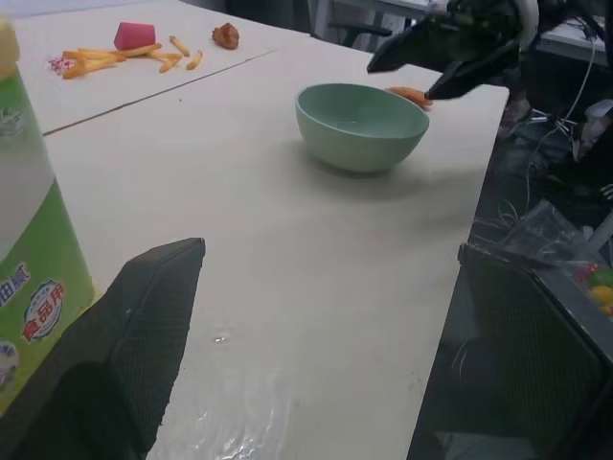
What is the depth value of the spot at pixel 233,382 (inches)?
7.5
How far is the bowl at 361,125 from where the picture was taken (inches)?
16.3
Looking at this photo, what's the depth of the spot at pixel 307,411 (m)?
0.185
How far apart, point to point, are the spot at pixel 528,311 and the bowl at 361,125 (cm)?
36.6
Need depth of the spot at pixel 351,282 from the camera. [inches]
9.9
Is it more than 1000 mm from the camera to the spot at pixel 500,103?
no
